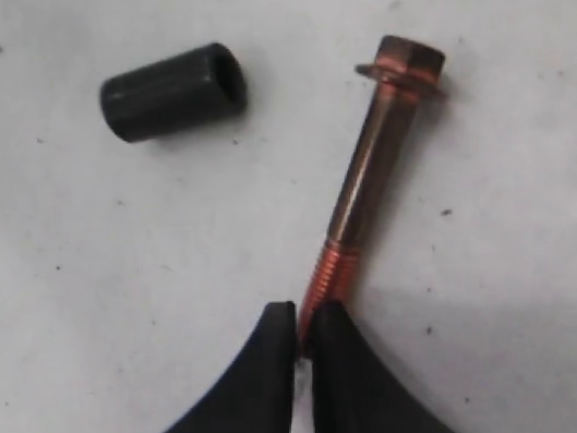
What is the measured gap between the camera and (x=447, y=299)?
120 mm

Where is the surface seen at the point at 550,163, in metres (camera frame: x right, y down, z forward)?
(0.054, -0.011, 0.111)

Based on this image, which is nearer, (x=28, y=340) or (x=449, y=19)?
(x=449, y=19)

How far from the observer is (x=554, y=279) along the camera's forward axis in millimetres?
112

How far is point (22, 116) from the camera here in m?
0.170

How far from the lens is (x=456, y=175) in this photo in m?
0.118

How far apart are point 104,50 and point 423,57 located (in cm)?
9.8

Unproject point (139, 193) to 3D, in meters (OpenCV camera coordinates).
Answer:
(-0.043, -0.007, 0.154)

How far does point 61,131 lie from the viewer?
0.164m

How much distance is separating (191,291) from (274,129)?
5.0 cm

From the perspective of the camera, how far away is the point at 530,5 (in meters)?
0.110

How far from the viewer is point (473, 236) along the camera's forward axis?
4.62 inches

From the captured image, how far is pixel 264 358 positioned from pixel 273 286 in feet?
0.157

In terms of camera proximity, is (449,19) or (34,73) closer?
(449,19)

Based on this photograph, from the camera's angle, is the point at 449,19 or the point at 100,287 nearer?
the point at 449,19

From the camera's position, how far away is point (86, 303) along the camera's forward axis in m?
0.164

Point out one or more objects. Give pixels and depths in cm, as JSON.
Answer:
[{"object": "bolt", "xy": [369, 179], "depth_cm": 11.2}, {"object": "counter", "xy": [81, 289], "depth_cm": 16.4}]
